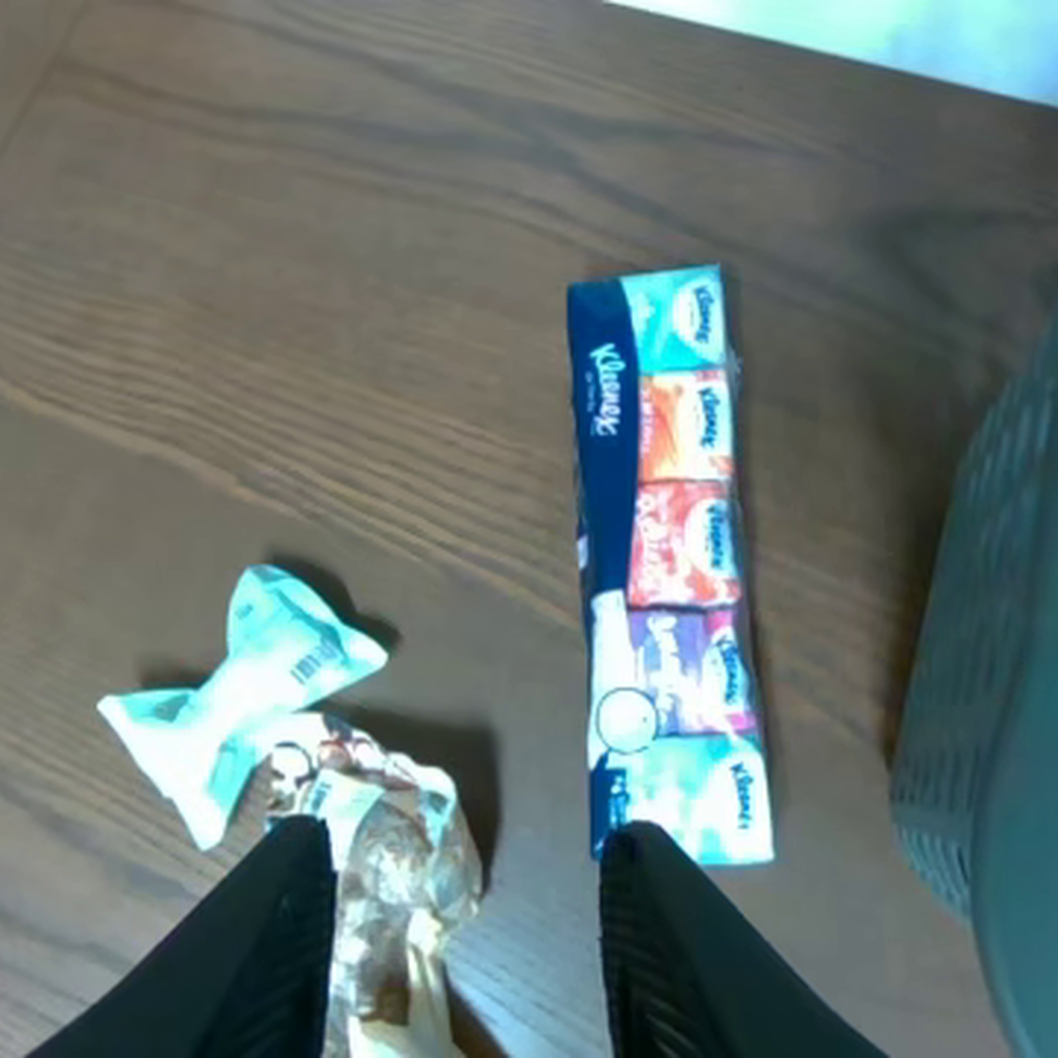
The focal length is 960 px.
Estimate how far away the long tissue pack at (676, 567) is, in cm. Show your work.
True span ≈ 6.8 cm
Edge pixels: (583, 575), (741, 563)
Span in pixels = √((741 - 583)² + (575 - 563)²) = 158 px
Distance from the camera = focal length · true span / span in pixels = 960 · 6.8 / 158 = 41.3 cm
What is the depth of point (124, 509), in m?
0.527
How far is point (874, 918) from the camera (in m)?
0.420
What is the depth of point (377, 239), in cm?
54.6
